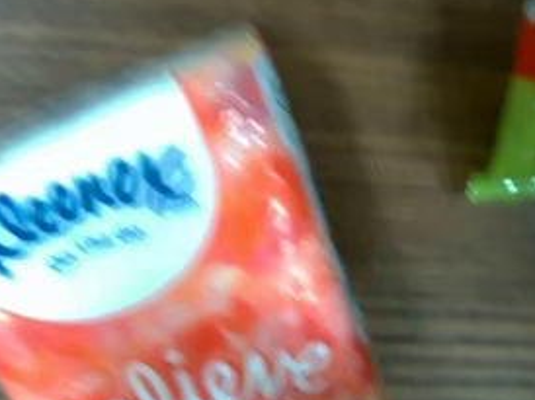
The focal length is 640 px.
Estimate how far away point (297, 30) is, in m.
0.10
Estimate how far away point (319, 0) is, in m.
0.10
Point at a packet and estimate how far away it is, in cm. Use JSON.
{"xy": [110, 231], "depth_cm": 8.2}
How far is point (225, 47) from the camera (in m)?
0.08
